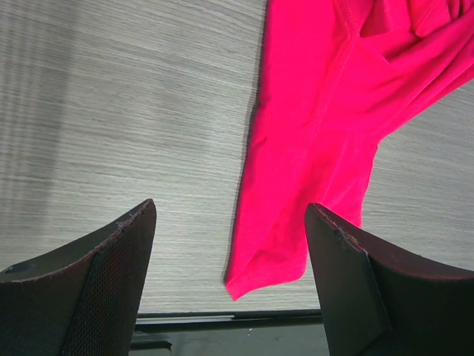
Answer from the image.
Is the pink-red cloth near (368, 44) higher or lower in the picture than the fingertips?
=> higher
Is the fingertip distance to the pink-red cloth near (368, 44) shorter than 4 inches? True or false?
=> false
